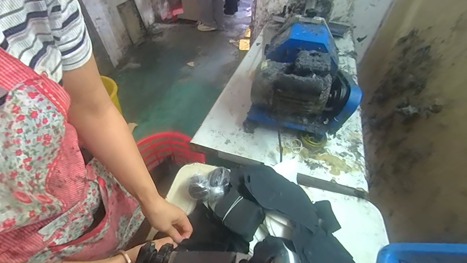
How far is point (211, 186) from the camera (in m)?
0.498
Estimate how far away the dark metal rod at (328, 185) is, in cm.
55.1
